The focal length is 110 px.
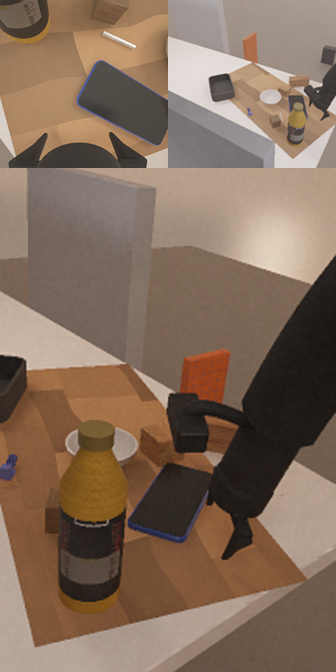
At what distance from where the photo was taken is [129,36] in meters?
0.172

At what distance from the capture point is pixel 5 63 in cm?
13.5

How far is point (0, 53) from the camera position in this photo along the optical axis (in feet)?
0.443

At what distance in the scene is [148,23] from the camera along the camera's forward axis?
0.590ft

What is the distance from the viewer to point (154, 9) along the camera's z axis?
183 mm

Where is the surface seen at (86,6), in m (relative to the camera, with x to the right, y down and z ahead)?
(0.003, -0.103, 0.160)

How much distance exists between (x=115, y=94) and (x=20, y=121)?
4.97 inches

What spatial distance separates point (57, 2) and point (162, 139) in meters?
0.239

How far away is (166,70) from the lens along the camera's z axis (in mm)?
183

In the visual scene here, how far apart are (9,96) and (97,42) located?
0.133 metres

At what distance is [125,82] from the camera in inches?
6.24

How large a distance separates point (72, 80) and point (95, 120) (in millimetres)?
64

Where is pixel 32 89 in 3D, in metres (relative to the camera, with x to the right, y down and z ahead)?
(-0.065, 0.008, 0.140)

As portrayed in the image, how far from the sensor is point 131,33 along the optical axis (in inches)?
6.81

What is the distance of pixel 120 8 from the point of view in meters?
0.136

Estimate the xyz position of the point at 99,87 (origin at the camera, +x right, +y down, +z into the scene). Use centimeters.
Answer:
(2.0, 0.5, 15.0)
